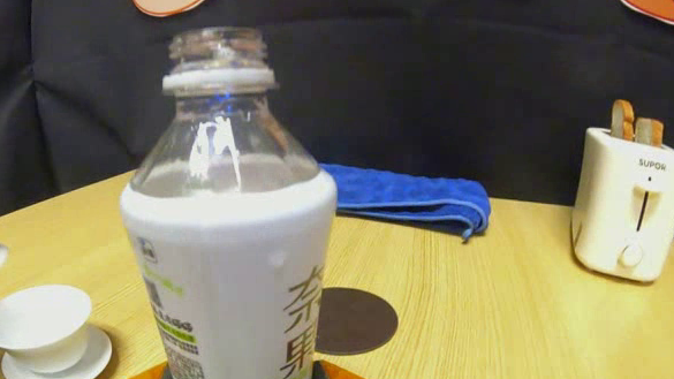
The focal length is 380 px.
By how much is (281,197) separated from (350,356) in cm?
19.9

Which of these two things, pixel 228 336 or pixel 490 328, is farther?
pixel 490 328

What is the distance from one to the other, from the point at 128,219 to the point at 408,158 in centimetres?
54.5

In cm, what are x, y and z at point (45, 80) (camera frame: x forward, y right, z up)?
(69.8, -71.5, 34.2)

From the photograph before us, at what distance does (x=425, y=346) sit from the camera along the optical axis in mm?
243

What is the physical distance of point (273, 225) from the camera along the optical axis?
0.08 m

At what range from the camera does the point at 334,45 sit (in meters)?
0.55

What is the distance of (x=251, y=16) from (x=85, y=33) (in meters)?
0.42

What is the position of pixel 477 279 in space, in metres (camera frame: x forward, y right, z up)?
(0.336, 0.141, -0.094)

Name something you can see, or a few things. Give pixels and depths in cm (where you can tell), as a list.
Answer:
- open white teacup (39, 325)
- folded blue towel (410, 198): 48.4 cm
- wooden table (537, 362): 21.8 cm
- white toaster (627, 201)
- dark round coaster (355, 319): 27.7 cm
- uncapped water bottle (232, 270)

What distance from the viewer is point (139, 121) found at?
679 mm

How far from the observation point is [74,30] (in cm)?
63.0

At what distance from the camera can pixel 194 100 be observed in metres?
0.09

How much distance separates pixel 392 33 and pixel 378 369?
1.658 feet

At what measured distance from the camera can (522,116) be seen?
511 mm

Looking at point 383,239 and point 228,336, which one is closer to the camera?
point 228,336

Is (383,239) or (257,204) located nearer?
(257,204)

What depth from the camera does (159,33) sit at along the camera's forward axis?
0.60 meters
